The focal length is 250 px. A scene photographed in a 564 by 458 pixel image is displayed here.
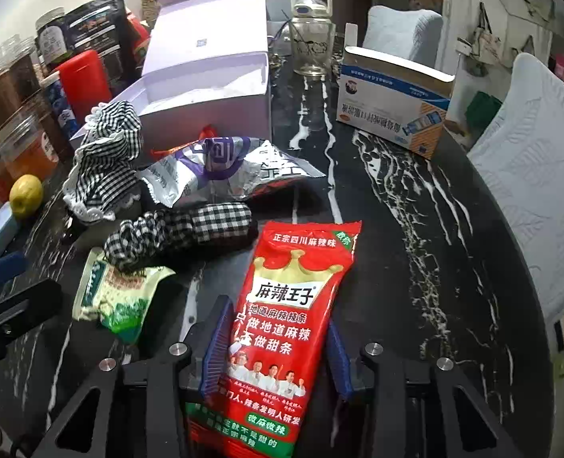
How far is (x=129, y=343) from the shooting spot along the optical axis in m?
0.113

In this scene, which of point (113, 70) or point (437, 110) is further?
point (113, 70)

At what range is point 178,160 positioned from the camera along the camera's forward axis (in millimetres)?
139

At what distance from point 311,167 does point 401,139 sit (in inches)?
4.95

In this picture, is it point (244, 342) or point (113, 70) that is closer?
point (244, 342)

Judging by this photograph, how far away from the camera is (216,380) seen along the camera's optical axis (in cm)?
7.6

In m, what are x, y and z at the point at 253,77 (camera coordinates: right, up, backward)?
(-0.034, 0.190, -0.264)

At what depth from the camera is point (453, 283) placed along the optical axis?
13.1 centimetres

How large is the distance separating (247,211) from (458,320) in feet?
0.491

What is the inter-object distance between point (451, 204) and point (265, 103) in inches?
7.19

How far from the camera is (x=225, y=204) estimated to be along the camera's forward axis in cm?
14.9

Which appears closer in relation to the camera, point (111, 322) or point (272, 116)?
point (111, 322)

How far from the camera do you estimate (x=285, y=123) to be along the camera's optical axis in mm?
262

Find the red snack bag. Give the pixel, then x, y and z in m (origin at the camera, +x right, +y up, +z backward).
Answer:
(295, 324), at (0.006, -0.041, -0.100)

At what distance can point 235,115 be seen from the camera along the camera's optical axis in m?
0.194

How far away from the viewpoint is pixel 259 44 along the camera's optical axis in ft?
1.039

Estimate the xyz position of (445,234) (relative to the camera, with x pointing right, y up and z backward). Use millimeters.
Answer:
(124, -3, -157)

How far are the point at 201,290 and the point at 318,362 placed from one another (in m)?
0.080

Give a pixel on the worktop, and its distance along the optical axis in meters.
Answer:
(421,284), 0.133 meters
